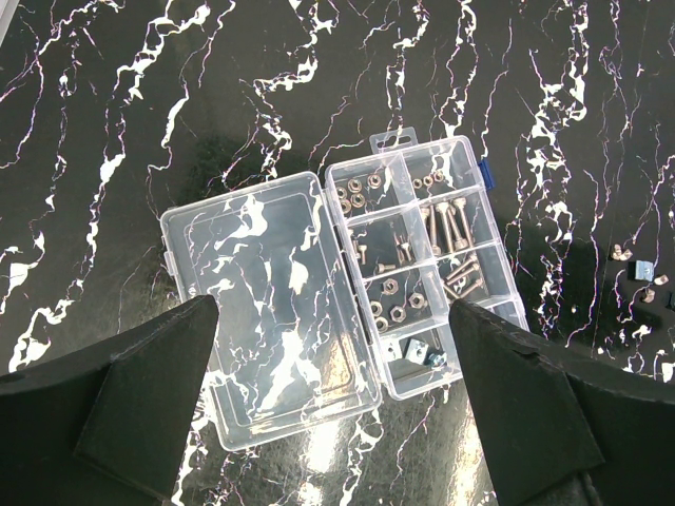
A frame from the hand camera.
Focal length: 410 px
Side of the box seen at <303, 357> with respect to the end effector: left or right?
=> left
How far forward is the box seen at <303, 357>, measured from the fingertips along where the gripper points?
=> 81mm
